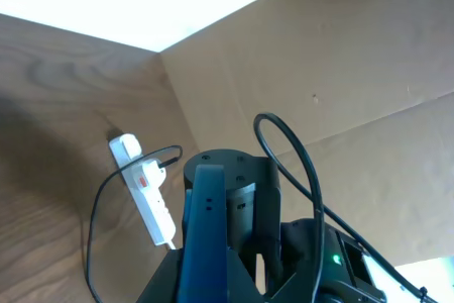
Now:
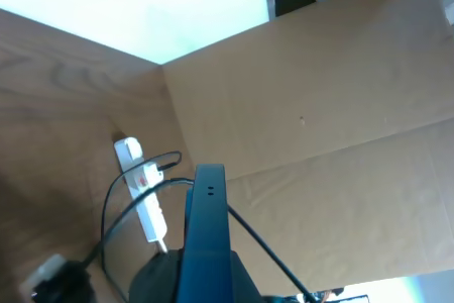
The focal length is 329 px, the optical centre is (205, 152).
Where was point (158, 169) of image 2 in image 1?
[160, 166]
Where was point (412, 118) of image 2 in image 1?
[438, 84]
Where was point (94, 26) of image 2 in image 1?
[74, 15]
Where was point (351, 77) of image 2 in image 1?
[366, 45]
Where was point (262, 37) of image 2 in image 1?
[265, 11]
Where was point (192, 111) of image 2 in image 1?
[196, 99]
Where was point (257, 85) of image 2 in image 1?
[263, 64]
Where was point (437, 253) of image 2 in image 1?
out of view
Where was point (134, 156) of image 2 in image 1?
[132, 154]
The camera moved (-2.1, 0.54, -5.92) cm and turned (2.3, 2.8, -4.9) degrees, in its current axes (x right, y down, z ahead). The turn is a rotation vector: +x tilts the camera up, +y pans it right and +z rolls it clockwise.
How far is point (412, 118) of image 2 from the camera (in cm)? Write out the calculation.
Match in image 1: (438, 84)
Lens distortion: small
With the camera's turn undone = (438, 84) rotated by (-2.3, -2.8, 4.9) degrees = (417, 118)
Disparity in x = 417 - 412 = 5 px, too small to triangulate
Depth: about 86.7 cm
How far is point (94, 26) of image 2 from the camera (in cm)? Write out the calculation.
Match in image 1: (74, 15)
Lens distortion: small
With the camera's turn undone = (74, 15) rotated by (-2.3, -2.8, 4.9) degrees = (69, 16)
Disparity in x = 69 - 94 = -25 px
Pixels from centre = 69 - 205 = -136 px
Depth = (focal length * move right - pixels from centre * move ahead) / disparity = (329 * (-2.1) - (-136) * (-5.92)) / (-25) = (-690.9 - 805.12) / (-25) = -1496.02 / (-25) = 59.8 cm
